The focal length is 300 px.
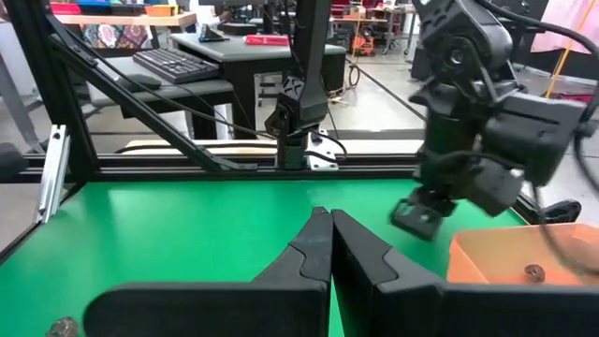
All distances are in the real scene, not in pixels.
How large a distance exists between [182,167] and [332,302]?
1.197ft

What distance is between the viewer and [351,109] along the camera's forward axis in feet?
11.331

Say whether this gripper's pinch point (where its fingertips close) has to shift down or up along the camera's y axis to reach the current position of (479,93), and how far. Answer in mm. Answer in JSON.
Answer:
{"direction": "up", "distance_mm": 96}

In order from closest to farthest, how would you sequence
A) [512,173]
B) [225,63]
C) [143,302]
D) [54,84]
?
[143,302]
[512,173]
[54,84]
[225,63]

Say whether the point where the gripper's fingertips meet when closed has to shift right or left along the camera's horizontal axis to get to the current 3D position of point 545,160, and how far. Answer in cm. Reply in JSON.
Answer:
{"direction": "right", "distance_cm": 20.7}

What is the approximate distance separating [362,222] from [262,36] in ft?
2.597

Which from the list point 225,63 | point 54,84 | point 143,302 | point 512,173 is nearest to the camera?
point 143,302

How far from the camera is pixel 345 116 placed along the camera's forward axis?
10.693 feet

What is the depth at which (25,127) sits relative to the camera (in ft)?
7.114

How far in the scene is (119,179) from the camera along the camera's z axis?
52.2cm

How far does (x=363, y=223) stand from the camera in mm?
451

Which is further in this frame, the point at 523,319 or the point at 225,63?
the point at 225,63

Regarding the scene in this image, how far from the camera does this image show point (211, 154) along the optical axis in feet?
1.774

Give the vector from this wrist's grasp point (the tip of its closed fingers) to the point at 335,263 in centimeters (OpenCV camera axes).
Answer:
(-0.1, 0.8, -2.3)

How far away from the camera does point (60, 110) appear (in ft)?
1.488

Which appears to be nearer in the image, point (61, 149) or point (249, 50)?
point (61, 149)

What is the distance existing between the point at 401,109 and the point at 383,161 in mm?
3192

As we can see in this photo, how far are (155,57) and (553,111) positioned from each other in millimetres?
1079

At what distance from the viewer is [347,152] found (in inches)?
24.53

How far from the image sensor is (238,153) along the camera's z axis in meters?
0.606

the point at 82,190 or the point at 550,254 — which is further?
the point at 82,190

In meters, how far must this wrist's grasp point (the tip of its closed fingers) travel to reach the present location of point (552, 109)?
0.273

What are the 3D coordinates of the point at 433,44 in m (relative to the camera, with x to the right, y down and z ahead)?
(0.142, -0.134, 0.322)

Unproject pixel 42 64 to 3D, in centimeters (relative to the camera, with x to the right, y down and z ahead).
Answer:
(-36.4, -14.8, 41.9)

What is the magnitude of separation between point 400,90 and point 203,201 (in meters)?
4.037

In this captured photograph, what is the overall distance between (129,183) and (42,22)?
255 mm

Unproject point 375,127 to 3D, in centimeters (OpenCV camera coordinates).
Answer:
(73.2, -41.3, 298.9)
